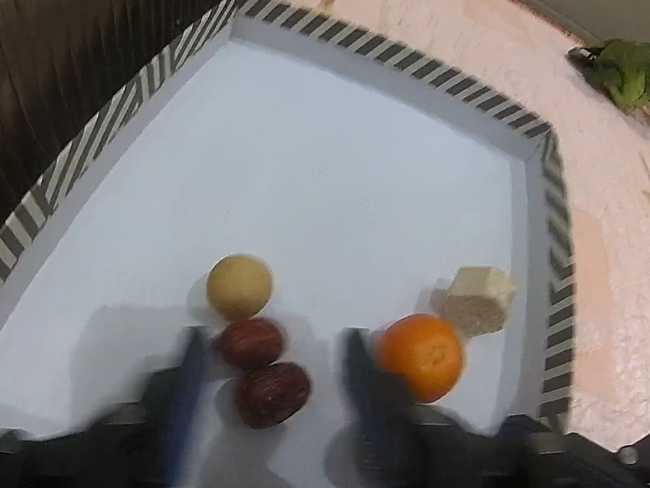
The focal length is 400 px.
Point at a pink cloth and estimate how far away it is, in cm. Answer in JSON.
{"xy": [499, 37], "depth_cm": 34.9}
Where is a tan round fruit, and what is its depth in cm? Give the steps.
Pixel: (240, 281)
Endpoints: (216, 309), (262, 263)
Span in the image = sqrt((262 - 216)^2 + (309 - 263)^2) = 65 px
True span ≈ 2.4 cm
Depth = focal length * true span / span in the image = 400 * 2.4 / 65 = 14.8 cm
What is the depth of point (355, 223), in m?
0.187
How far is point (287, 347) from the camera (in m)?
0.154
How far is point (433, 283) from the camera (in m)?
0.177
